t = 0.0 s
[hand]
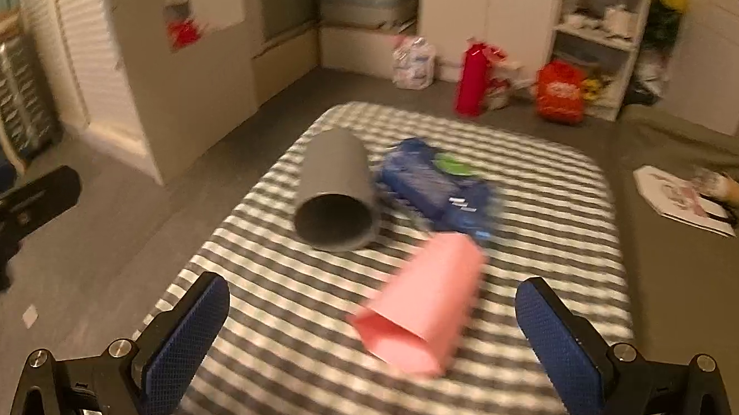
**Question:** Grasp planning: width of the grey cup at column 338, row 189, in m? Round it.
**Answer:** 0.07 meters

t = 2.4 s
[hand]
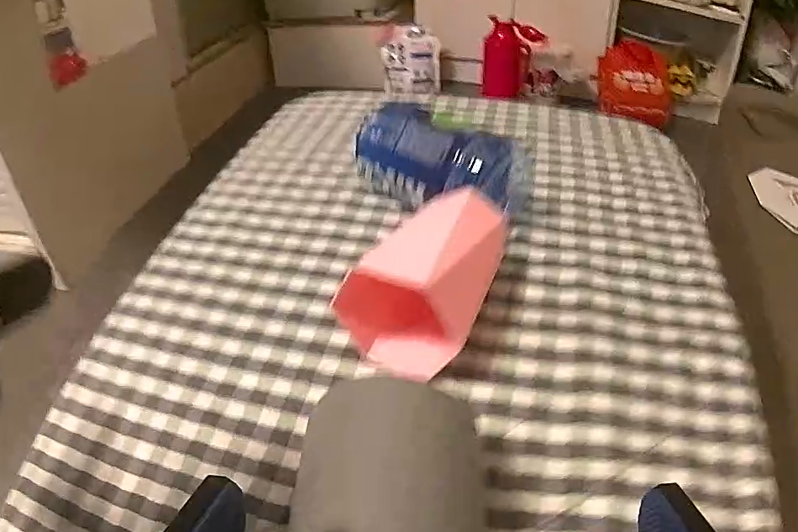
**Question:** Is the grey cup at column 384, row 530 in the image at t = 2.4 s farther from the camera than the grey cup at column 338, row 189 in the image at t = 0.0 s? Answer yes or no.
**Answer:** no

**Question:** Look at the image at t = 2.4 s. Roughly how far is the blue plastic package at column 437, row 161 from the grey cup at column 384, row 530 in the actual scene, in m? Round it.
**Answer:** 0.23 meters

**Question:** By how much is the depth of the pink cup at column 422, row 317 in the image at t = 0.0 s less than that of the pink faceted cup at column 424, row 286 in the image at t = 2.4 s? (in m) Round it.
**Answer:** 0.03 meters

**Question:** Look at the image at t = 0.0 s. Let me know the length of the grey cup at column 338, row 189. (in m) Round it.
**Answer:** 0.12 meters

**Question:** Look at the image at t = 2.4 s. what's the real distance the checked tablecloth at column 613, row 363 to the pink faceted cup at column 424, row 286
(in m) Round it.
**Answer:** 0.12 meters

